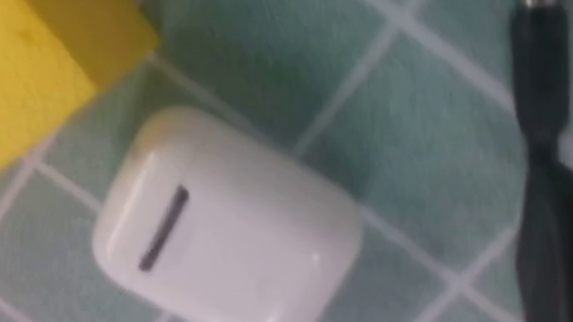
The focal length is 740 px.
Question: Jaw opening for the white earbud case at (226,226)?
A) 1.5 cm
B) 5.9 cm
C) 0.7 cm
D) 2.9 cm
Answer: B

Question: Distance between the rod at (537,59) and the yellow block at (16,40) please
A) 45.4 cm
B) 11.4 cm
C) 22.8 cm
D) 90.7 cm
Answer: B

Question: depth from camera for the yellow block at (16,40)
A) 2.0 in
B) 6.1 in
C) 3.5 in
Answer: B

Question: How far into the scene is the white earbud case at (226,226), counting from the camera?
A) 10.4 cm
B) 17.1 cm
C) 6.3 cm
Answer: B

